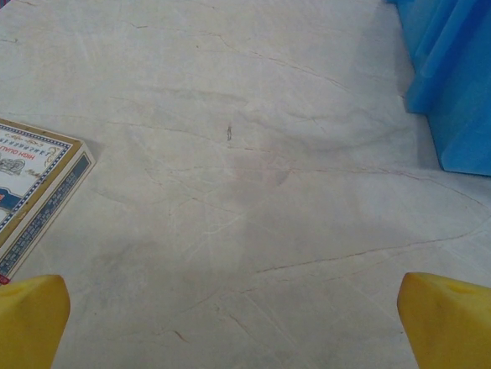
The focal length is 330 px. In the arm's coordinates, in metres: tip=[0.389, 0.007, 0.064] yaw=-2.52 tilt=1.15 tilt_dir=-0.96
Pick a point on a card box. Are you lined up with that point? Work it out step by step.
Card box: pixel (16, 192)
Going straight down, the gripper lands at: (230, 334)
Offset right in the image ≈ -0.096 m
Offset up in the image ≈ 0.055 m
Image right, in the arm's axes = (cos(yaw), sin(yaw)) = (cos(-2.52), sin(-2.52)) = (-0.813, -0.582)
Image up, in the arm's axes = (-sin(yaw), cos(yaw)) = (0.582, -0.813)
Move = offset right × image right + offset up × image up = -0.096 × (-0.813, -0.582) + 0.055 × (0.582, -0.813) = (0.110, 0.011) m
Goal = tip + move = (0.389, 0.007) + (0.110, 0.011) = (0.499, 0.018) m
Distance to move = √(0.110² + 0.011²) = 0.111 m
Lined up (within 0.02 m)? 0.111 ≥ 0.02, so no
